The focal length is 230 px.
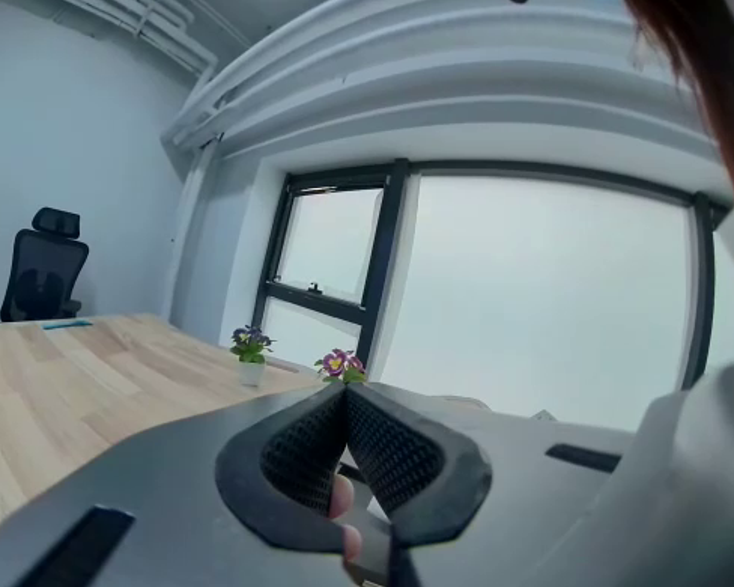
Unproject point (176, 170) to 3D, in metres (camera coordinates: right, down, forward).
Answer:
(-1.813, -1.173, 1.550)

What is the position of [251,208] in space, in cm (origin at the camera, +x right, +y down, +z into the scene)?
(-77.2, -57.4, 134.6)

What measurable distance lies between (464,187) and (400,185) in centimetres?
34.1

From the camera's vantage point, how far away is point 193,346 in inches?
23.69

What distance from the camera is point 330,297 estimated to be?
1.34 metres

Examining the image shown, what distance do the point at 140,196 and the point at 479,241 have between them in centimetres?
263.4

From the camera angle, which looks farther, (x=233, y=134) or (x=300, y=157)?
(x=233, y=134)

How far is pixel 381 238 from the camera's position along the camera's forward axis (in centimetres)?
117.0

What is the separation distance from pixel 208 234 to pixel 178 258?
1.054ft

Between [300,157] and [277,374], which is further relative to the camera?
[300,157]

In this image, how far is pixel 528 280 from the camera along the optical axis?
3.218 feet

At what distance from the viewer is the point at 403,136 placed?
937mm

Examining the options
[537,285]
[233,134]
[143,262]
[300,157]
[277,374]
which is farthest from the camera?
[143,262]

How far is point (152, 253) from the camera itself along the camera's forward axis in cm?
155.7

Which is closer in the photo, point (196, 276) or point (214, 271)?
point (214, 271)

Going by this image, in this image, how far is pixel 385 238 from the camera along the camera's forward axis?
116.0cm

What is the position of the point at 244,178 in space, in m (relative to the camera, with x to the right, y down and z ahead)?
(-0.889, -0.846, 1.392)

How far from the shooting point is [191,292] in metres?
1.59

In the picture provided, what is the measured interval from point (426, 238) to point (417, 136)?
1.695ft

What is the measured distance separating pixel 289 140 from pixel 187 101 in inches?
45.76

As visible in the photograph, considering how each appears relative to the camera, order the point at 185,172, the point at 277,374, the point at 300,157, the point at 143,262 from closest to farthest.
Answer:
1. the point at 277,374
2. the point at 300,157
3. the point at 143,262
4. the point at 185,172

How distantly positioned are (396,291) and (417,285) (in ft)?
0.38

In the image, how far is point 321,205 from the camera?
145.4 cm
